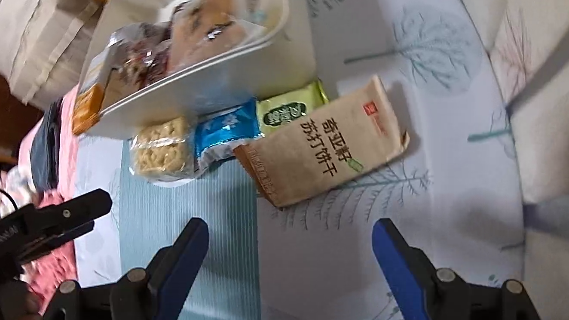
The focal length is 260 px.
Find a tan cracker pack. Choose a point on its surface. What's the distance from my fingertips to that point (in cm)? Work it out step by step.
Where the fingertips would meet: at (291, 222), depth ≈ 12.9 cm
Tan cracker pack: at (324, 147), depth ≈ 19.4 cm
Ahead = object depth − fingertip depth = 19.4 − 12.9 = 6.5 cm
Right of the fingertips ≈ 2.5 cm
Down from the fingertips ≈ -3.8 cm
Total distance = √(ahead² + right² + down²) = √(6.5² + 2.5² + (-3.8)²) = 7.9 cm
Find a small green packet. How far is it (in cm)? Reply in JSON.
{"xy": [289, 109], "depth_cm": 21.7}
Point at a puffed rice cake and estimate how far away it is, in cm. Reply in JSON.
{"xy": [162, 149], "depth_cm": 25.2}
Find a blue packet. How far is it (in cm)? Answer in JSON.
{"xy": [227, 130], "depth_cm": 22.9}
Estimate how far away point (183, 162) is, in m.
0.243
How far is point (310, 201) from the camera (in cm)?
21.1
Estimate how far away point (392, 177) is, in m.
0.190
